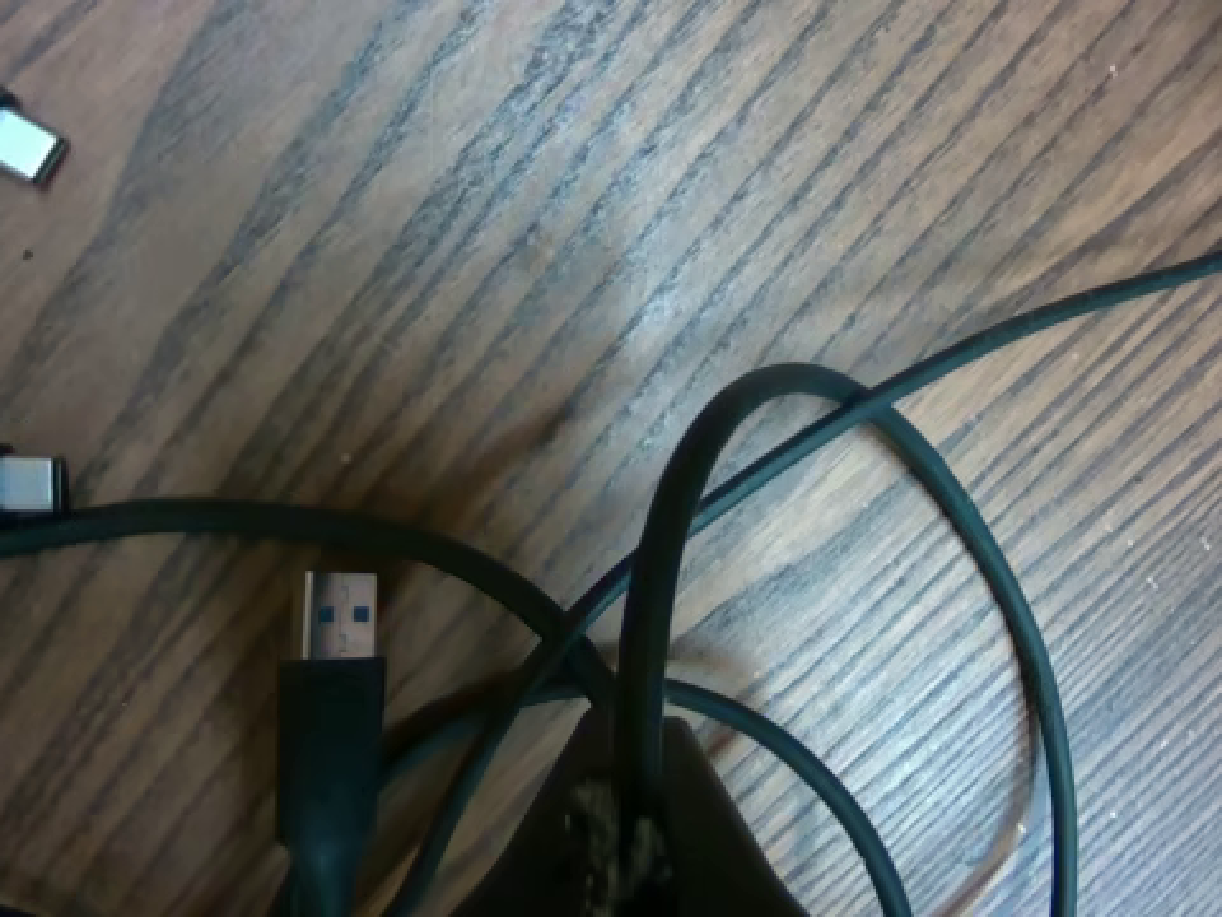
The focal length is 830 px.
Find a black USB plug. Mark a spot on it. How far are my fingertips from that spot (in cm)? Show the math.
Where the fingertips would meet: at (640, 752), depth ≈ 9.5 cm
Black USB plug: at (332, 683), depth ≈ 11.8 cm
Forward = object depth − fingertip depth = 11.8 − 9.5 = 2.3 cm
Right of the fingertips ≈ -4.5 cm
Down from the fingertips ≈ -0.2 cm
Straight-line distance = √(forward² + right² + down²) = √(2.3² + (-4.5)² + (-0.2)²) = 5.1 cm
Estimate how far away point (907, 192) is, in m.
0.135
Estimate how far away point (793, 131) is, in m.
0.130
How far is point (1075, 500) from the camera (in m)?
0.149
